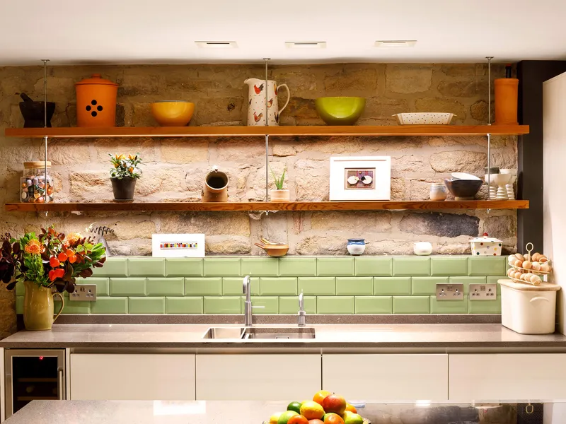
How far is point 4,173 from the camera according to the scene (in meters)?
4.05

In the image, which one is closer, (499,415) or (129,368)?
(499,415)

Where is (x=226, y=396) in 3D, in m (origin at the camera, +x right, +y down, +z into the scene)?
(-0.31, 1.01, 3.48)

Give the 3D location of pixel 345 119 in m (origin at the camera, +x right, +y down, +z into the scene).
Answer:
(0.38, -0.56, 3.87)

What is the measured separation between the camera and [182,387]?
349 cm

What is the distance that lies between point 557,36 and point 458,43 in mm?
496

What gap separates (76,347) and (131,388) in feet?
1.22

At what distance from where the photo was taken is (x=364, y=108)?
4012 mm

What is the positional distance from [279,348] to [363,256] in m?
0.89

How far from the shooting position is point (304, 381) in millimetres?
3477

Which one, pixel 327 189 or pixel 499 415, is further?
pixel 327 189

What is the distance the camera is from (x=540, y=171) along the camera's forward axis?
3910mm

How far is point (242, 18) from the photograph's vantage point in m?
2.98

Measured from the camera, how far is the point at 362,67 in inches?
159

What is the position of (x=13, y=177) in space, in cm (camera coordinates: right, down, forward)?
(-172, -22, 405)

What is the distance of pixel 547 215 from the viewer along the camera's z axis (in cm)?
385

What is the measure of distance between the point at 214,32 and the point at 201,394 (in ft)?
6.33

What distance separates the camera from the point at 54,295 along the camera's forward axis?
4.00m

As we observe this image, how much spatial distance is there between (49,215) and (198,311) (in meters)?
1.14

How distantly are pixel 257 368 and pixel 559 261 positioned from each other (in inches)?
72.4
